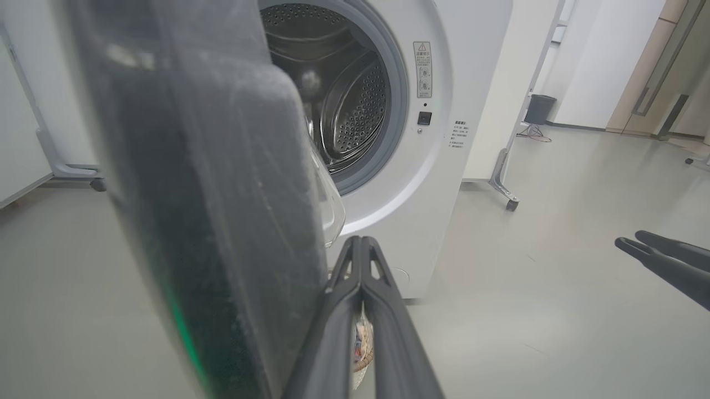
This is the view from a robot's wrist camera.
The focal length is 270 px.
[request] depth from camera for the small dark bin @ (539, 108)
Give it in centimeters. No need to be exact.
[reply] around 287 cm
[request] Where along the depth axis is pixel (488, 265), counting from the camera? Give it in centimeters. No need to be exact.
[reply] around 86 cm
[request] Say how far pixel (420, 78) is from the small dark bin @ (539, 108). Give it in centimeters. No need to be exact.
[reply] around 320 cm
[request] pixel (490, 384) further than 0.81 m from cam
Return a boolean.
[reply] false
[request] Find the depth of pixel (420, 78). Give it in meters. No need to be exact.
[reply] around 0.43 m
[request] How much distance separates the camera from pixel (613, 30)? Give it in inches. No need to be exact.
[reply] around 98 in
